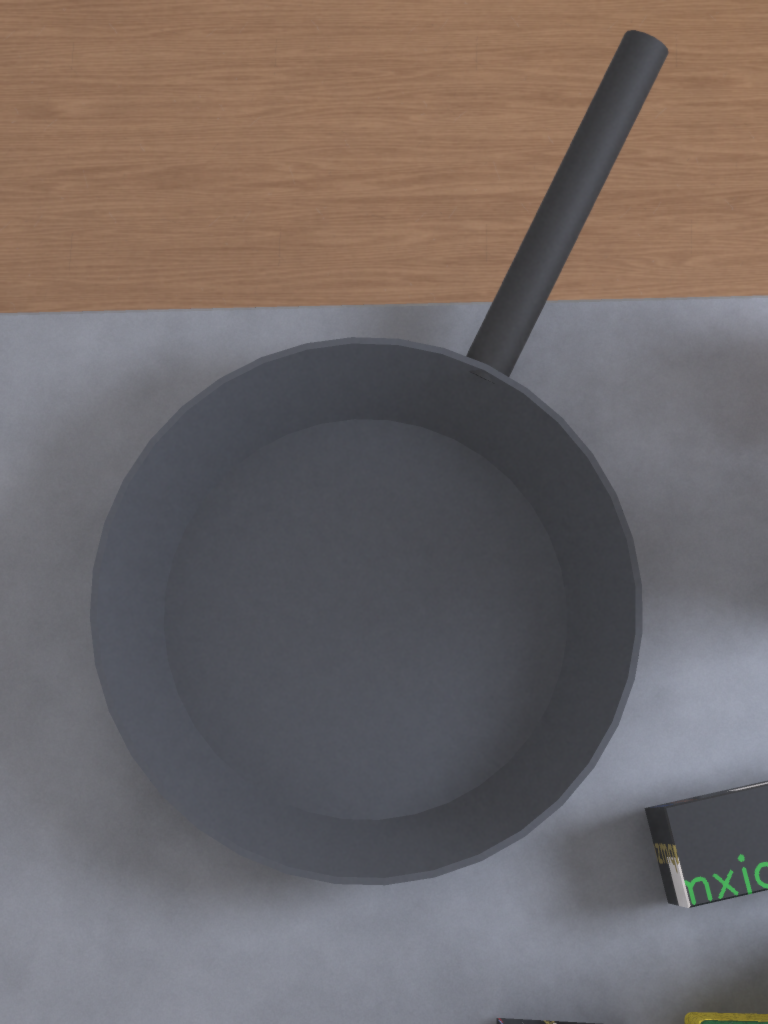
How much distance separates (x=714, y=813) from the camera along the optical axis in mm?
642

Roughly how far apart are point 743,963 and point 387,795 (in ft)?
0.573

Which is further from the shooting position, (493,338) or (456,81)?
(456,81)

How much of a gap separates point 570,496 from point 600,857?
0.163 m

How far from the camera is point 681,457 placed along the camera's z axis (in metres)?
0.717

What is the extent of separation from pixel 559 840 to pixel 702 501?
17.2 centimetres

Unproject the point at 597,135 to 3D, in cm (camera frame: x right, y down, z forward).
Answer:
(9.6, -17.0, 67.9)

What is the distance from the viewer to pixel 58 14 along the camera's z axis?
1.789m

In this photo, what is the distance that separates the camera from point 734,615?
703mm

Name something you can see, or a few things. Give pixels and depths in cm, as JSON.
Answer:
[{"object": "pan", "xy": [380, 582], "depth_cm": 69.7}]

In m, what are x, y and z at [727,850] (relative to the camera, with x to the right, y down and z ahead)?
(0.146, 0.143, 0.639)

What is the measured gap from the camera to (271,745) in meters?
0.680

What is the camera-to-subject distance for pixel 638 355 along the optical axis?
0.727 metres

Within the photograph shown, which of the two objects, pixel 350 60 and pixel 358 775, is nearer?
pixel 358 775

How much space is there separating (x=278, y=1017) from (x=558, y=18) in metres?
1.428

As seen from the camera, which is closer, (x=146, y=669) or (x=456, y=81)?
(x=146, y=669)

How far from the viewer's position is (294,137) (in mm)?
1765

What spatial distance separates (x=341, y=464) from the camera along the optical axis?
2.323ft
